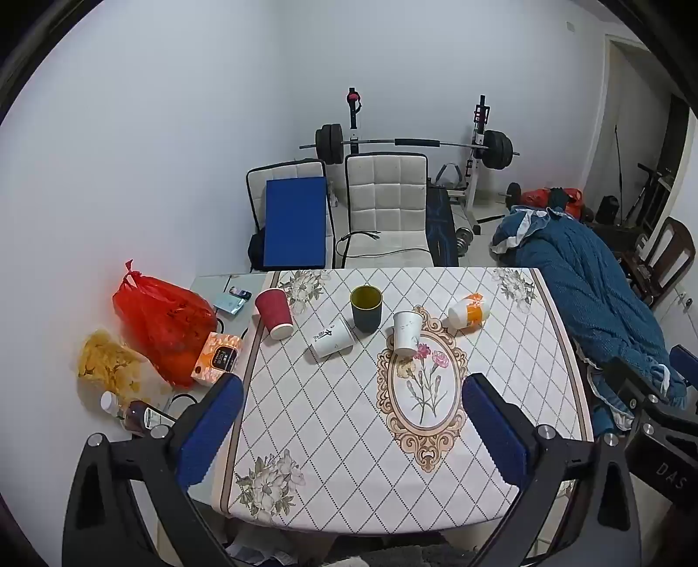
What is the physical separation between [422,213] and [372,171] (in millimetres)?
330

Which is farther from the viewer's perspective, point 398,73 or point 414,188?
point 398,73

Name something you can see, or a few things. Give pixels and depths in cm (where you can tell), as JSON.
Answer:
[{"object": "red paper cup", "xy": [274, 312], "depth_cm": 62.0}, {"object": "patterned tablecloth", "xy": [332, 419], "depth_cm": 51.2}, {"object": "red plastic bag", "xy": [164, 321], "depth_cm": 51.5}, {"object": "white printed cup", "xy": [333, 339], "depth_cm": 57.6}, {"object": "blue quilt", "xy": [602, 305]}, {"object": "barbell rack", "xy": [415, 143], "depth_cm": 170.1}]

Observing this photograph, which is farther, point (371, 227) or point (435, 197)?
point (435, 197)

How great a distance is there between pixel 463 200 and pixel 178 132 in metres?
2.250

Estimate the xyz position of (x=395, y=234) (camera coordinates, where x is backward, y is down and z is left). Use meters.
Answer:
(-1.345, -0.316, -0.230)

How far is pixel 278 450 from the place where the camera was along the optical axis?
1.541 feet

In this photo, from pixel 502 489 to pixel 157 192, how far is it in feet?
3.734

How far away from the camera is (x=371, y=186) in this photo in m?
1.215

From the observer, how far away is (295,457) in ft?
1.509

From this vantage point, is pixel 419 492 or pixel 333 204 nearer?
pixel 419 492

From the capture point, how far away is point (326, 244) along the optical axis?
1.304 m

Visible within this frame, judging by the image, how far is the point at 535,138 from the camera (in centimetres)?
171.0

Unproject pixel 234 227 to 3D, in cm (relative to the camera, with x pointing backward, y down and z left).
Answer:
(-110.5, -30.9, 52.3)

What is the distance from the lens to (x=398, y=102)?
1691 mm

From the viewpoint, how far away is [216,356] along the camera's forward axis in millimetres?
566

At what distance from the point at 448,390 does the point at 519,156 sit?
2.464 meters

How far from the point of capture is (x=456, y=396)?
0.518 meters
